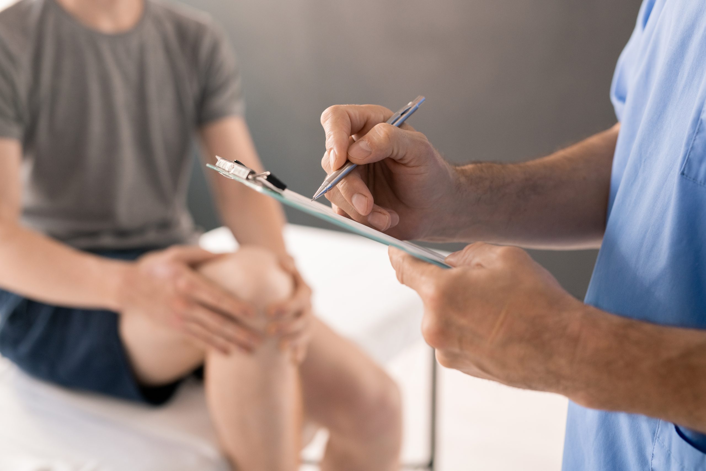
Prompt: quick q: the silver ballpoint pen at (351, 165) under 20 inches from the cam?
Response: No

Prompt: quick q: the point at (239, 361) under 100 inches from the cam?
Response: Yes

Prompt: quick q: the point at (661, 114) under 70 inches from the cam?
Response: Yes

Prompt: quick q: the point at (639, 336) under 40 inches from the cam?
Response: Yes

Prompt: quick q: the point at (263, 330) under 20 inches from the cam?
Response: No

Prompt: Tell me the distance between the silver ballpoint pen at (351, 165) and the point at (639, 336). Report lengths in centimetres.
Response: 31.3 centimetres

